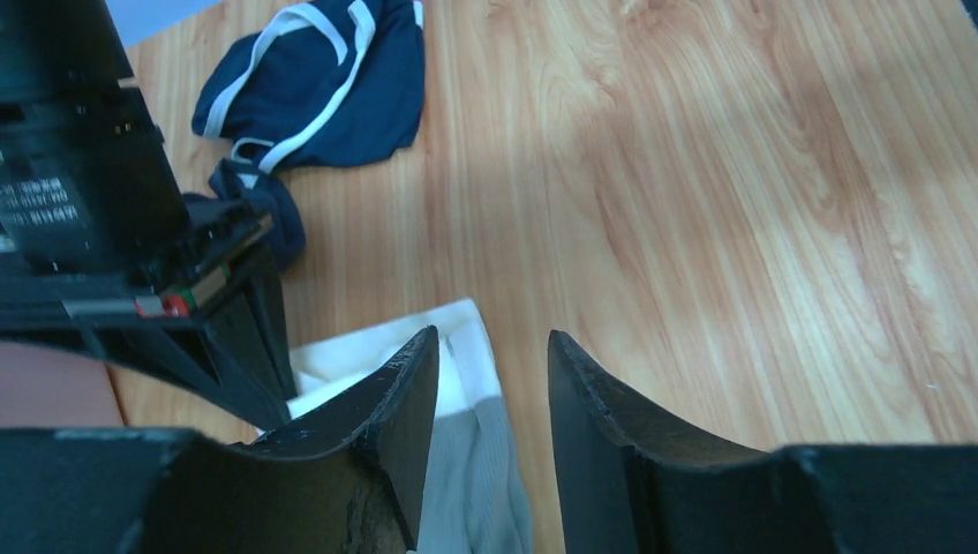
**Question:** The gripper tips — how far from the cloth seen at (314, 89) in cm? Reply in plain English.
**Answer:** That's about 24.1 cm.

